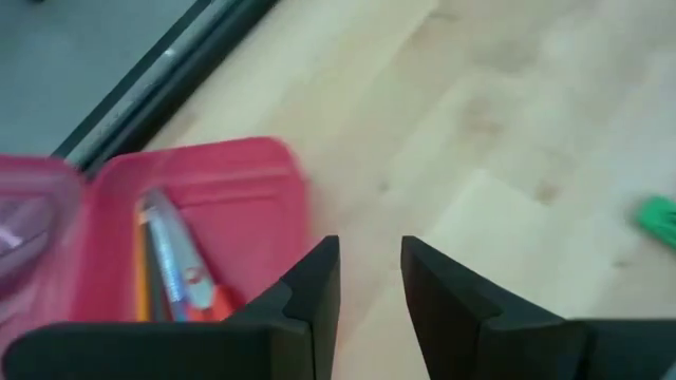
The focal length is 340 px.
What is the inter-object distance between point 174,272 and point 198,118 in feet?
0.387

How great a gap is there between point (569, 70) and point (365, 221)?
16.7 cm

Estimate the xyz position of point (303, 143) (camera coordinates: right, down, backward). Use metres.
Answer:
(-0.026, -0.035, -0.242)

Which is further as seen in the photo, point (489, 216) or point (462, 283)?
point (489, 216)

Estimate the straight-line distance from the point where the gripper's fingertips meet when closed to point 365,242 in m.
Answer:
0.106

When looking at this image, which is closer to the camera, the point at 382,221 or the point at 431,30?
the point at 382,221

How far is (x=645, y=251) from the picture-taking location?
0.609 ft

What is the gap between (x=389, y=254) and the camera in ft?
0.688

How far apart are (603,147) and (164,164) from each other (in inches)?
11.00

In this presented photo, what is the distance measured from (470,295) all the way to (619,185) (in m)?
0.191

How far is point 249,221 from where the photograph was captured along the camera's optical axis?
232 mm

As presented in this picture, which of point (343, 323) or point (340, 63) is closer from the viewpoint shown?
point (343, 323)

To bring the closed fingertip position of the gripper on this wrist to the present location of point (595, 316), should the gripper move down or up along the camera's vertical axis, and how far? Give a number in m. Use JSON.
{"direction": "down", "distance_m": 0.047}

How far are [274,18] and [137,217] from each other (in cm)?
18.8

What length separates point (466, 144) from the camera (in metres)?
0.221

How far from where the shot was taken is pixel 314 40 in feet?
0.871

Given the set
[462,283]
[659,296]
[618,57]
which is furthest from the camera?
[618,57]

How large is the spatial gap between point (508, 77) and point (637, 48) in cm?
8.1

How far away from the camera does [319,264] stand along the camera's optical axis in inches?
3.30

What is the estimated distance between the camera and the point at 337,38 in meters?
0.262

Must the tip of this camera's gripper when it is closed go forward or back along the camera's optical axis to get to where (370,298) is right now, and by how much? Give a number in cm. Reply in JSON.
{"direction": "forward", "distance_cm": 9.5}

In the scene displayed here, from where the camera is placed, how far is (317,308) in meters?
0.066

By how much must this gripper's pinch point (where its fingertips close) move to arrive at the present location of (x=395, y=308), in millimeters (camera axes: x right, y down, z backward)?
(22, 49, -91)

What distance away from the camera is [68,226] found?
21.7cm

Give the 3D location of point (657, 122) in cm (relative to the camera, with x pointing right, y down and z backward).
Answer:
(19.1, -4.2, -20.4)

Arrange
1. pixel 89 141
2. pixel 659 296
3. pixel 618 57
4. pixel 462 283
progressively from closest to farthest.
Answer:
1. pixel 462 283
2. pixel 659 296
3. pixel 618 57
4. pixel 89 141

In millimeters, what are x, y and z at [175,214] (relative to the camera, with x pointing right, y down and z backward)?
(-113, 15, -235)
